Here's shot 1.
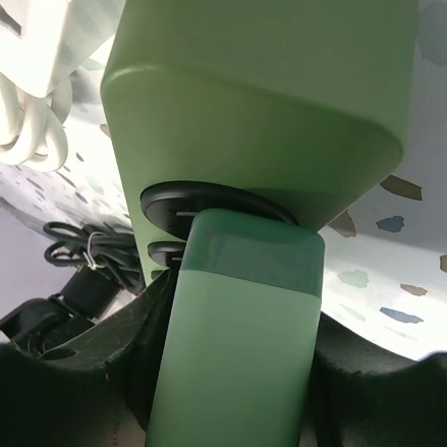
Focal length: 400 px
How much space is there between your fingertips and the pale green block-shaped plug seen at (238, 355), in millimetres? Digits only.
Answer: 73
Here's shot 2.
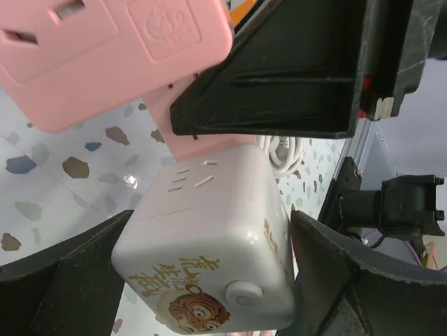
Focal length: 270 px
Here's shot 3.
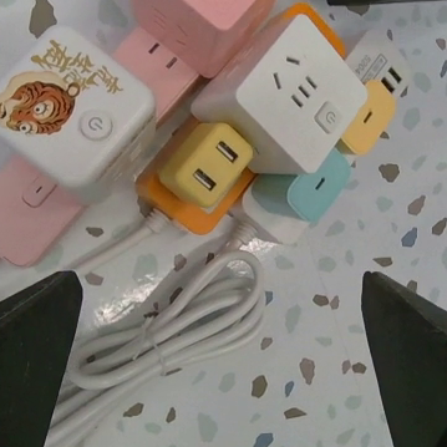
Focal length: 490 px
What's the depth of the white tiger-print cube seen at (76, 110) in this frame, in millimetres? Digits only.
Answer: 200
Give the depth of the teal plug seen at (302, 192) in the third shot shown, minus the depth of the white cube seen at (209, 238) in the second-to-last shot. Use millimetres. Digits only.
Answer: 180
